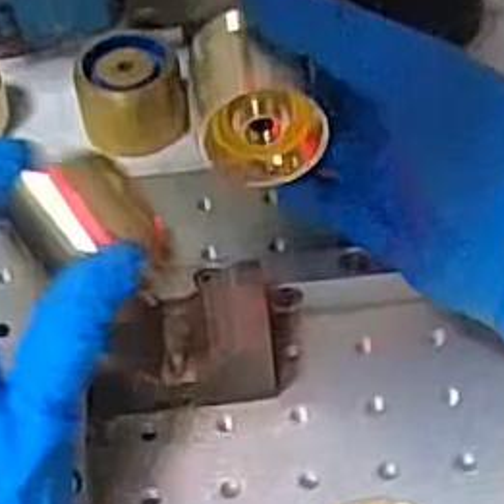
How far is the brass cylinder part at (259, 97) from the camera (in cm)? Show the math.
Endpoints: (236, 8), (236, 180)
True size ≈ 5.3 cm
Apparent size = 180 - 8 = 172 px
Focal length ≈ 1150 px
Distance = focal length · true size / apparent size = 1150 · 5.3 / 172 = 35.4 cm
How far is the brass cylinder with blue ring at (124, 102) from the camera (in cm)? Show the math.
Endpoints: (131, 30), (131, 158)
True size ≈ 5.1 cm
Apparent size = 158 - 30 = 128 px
Distance = focal length · true size / apparent size = 1150 · 5.1 / 128 = 45.8 cm
